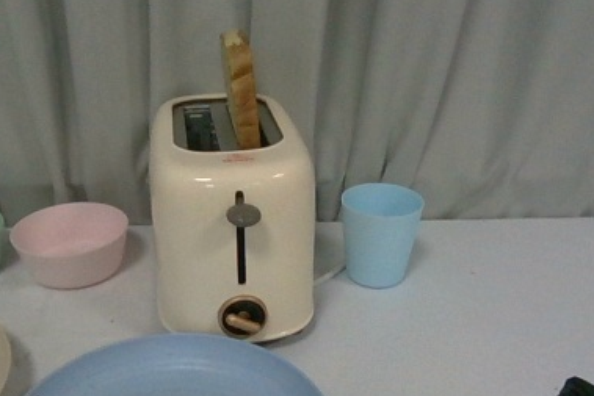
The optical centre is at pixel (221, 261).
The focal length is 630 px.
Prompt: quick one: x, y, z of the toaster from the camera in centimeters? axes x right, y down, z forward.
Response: [0.8, -3.7, 45.1]

